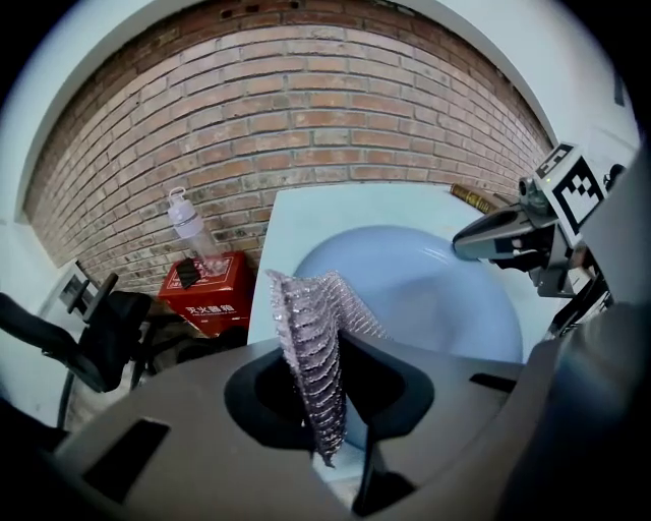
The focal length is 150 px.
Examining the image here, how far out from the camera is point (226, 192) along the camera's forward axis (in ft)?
1.50

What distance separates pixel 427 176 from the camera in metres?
0.55

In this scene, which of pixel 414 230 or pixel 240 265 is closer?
pixel 414 230

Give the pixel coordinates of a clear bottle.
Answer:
(190, 229)

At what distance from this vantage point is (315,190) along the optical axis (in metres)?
0.47

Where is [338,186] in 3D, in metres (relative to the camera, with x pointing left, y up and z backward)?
(-0.048, 0.240, -0.490)

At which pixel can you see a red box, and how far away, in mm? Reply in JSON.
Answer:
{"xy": [205, 292], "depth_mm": 458}

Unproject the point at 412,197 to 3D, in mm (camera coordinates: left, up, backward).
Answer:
(-270, 184, -416)

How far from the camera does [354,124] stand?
39.7 centimetres

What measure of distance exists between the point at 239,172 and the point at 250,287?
46.2 cm

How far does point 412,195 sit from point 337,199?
0.25m

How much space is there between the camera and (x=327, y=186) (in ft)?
1.63

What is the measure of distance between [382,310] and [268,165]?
0.51m

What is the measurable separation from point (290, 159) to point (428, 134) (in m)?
0.54

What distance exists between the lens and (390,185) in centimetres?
50.9

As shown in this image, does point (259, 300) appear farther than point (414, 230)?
No

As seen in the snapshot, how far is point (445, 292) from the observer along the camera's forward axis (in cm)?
16.0

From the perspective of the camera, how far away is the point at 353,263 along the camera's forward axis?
20.0cm
